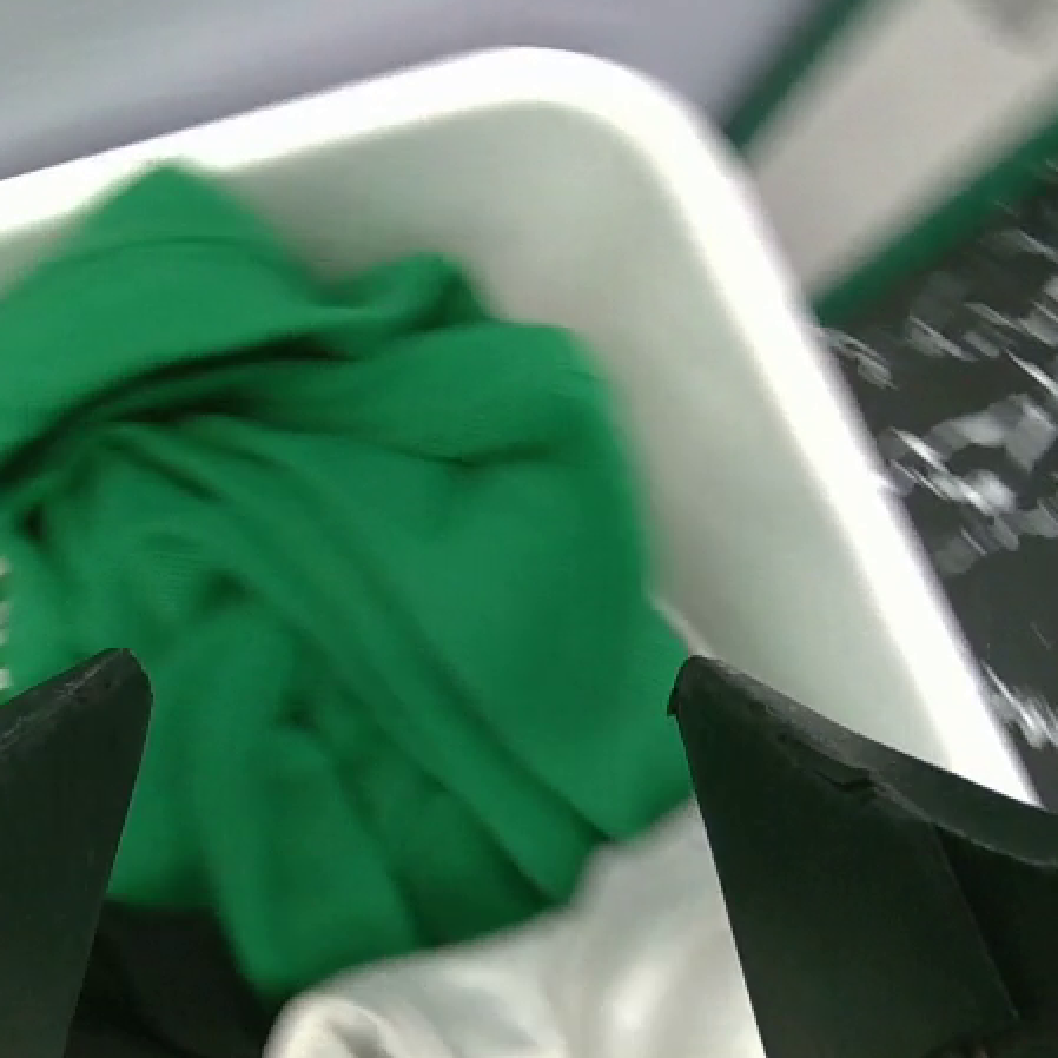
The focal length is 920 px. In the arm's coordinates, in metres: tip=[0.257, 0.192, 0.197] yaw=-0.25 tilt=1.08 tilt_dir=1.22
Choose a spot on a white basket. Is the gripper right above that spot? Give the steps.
White basket: at (448, 95)
Where the gripper would land: (385, 694)
Offset right in the image ≈ 0.008 m
Offset up in the image ≈ 0.121 m
Image right, in the arm's axes = (cos(yaw), sin(yaw)) = (cos(-0.25), sin(-0.25)) = (0.969, -0.247)
Image up, in the arm's axes = (-sin(yaw), cos(yaw)) = (0.247, 0.969)
Move = offset right × image right + offset up × image up = 0.008 × (0.969, -0.247) + 0.121 × (0.247, 0.969) = (0.038, 0.115) m
New position = tip + move = (0.257, 0.192) + (0.038, 0.115) = (0.295, 0.307) m
Distance to move = √(0.038² + 0.115²) = 0.121 m
Lined up (within 0.02 m)? 0.121 ≥ 0.02, so no
